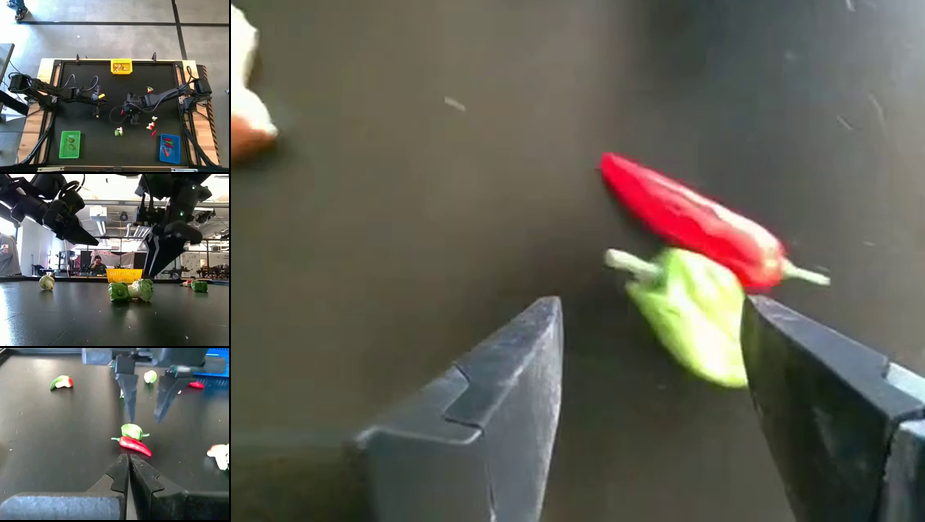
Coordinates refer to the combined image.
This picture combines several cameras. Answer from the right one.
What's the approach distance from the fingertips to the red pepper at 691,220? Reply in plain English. The along-axis distance from the fingertips to the red pepper at 691,220 works out to 3.3 cm.
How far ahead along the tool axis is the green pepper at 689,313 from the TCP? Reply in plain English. Depth-wise, along the approach, the green pepper at 689,313 lies in front of the fingers by 1.8 cm.
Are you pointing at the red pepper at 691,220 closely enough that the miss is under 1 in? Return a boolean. True
